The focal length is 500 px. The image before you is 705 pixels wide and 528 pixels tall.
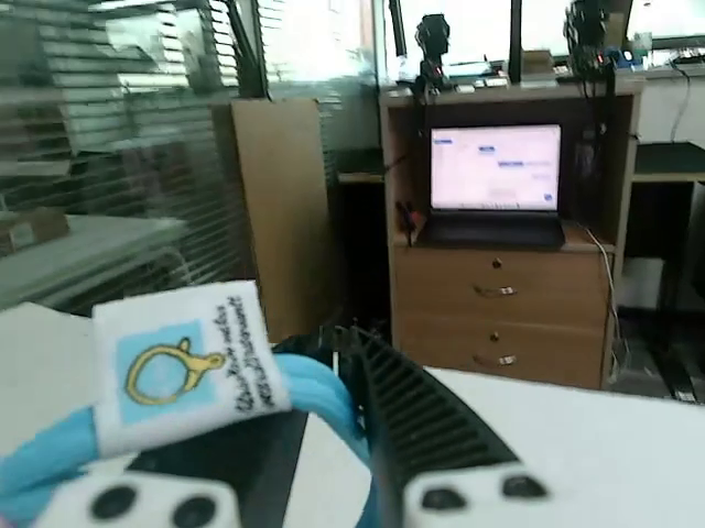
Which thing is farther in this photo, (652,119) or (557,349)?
(652,119)

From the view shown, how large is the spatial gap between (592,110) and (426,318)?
649 mm

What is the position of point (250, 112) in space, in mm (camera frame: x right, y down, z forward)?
(-277, -375, 1227)

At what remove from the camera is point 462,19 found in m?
2.213

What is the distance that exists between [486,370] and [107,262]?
95.9 cm

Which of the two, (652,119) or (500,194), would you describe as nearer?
(500,194)

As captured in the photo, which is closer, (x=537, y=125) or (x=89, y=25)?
(x=89, y=25)

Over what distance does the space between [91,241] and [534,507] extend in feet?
3.107

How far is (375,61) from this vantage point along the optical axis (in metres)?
2.163

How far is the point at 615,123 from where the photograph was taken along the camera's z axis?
1155 mm

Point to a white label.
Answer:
(181, 362)

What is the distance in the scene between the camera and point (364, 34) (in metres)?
2.010

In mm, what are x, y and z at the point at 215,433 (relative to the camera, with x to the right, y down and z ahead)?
(-29, 33, 97)

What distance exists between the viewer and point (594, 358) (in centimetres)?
127.1

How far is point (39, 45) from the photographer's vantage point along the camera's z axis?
755mm

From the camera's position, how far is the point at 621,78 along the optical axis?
41.18 inches

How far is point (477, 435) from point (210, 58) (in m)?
1.204

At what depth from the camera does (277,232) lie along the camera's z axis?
135.0 centimetres
